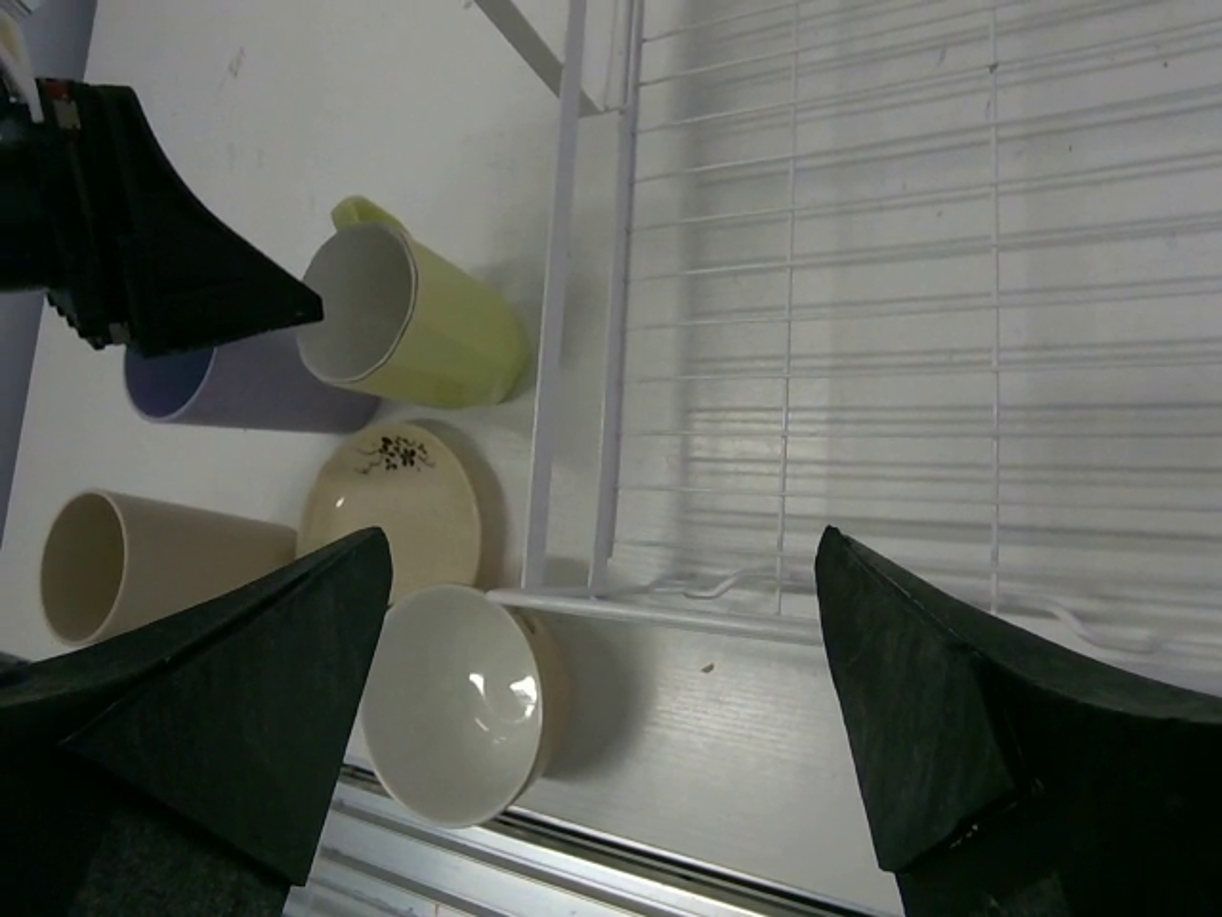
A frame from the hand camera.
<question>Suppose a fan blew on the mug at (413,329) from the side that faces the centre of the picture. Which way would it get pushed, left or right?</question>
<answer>left</answer>
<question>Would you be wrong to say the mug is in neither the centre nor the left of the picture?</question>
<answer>yes</answer>
